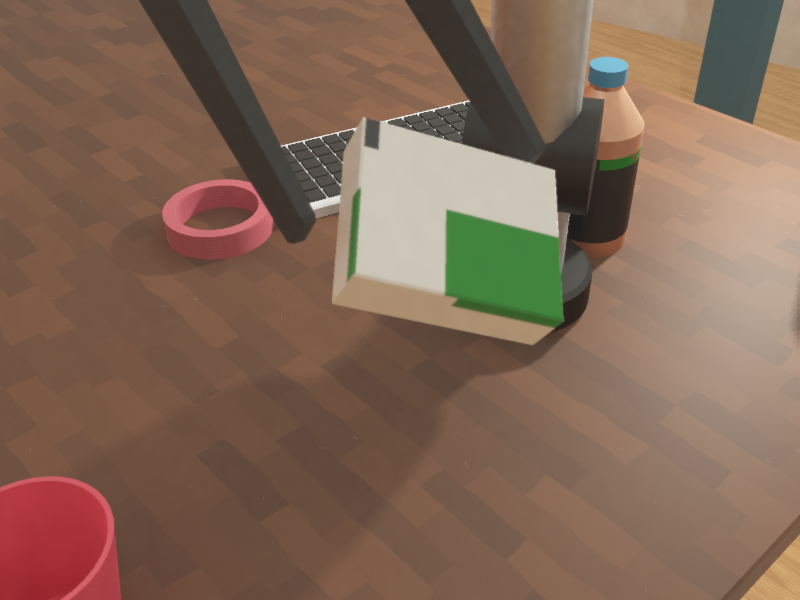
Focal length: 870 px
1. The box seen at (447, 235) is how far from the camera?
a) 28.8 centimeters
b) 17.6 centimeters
a
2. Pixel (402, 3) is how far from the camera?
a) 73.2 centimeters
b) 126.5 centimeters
b
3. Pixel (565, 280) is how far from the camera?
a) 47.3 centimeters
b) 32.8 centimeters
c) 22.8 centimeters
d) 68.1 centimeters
d
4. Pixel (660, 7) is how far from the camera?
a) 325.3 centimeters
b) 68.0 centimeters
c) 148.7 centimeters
a
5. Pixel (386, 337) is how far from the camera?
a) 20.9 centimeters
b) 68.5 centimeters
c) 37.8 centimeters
b
